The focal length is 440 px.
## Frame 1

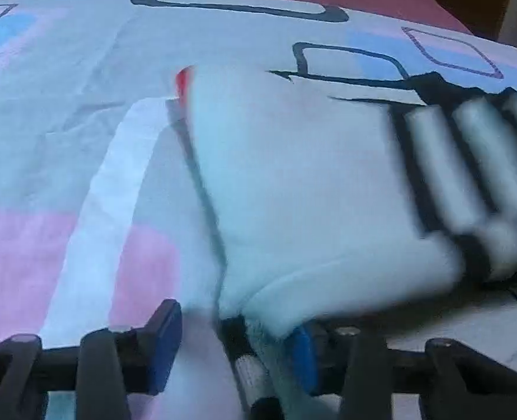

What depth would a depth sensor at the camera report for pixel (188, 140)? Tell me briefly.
From the lens, pixel (188, 140) is about 24.1 centimeters away.

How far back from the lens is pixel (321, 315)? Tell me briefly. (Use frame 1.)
Pixel (321, 315) is at a depth of 13.3 centimeters.

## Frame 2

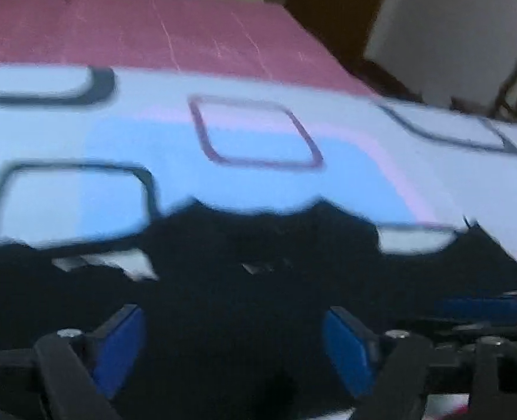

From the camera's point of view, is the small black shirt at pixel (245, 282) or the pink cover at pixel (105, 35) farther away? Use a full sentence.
Between the pink cover at pixel (105, 35) and the small black shirt at pixel (245, 282), the more distant from the lens is the pink cover.

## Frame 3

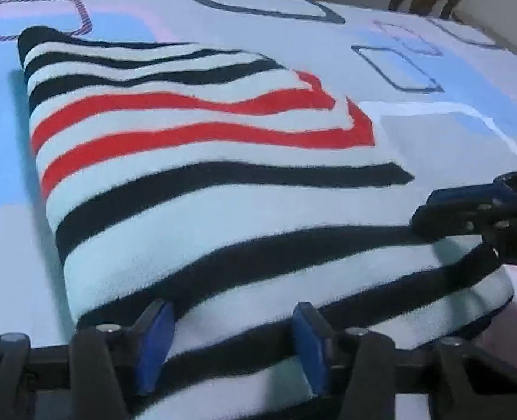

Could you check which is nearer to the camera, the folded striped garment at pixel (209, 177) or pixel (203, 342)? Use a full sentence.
In the comparison between the folded striped garment at pixel (209, 177) and pixel (203, 342), the closer to the camera is pixel (203, 342).

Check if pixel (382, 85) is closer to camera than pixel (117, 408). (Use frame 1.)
no

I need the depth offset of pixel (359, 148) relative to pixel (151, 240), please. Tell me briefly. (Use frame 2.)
The range offset of pixel (359, 148) beyond pixel (151, 240) is 18.4 centimeters.

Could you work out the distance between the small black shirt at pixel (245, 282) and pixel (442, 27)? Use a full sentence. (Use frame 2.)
The straight-line distance between the small black shirt at pixel (245, 282) and pixel (442, 27) is 308.5 centimeters.

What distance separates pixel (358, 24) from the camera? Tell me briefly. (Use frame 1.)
Pixel (358, 24) lies at roughly 48.0 centimeters from the camera.

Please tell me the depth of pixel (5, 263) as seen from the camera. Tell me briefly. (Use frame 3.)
In camera coordinates, pixel (5, 263) has a depth of 17.4 centimeters.

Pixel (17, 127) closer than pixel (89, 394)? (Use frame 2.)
no

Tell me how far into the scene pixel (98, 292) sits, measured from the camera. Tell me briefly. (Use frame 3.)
From the lens, pixel (98, 292) is about 14.7 centimeters away.

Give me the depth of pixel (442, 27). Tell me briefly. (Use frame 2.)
Pixel (442, 27) is at a depth of 270.4 centimeters.

